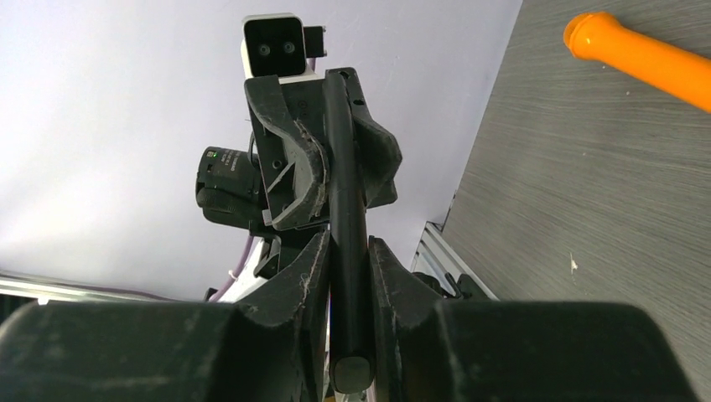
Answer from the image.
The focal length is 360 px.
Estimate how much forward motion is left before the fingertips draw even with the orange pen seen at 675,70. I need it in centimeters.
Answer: Roughly 19.2 centimeters ahead of the tips.
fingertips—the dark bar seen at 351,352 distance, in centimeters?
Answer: Approximately 5.5 centimeters.
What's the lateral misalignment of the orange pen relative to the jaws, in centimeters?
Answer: For the orange pen: 26.5 centimeters right.
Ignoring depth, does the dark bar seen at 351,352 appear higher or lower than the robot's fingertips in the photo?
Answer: In the photo, the dark bar seen at 351,352 appears lower than the robot's fingertips.
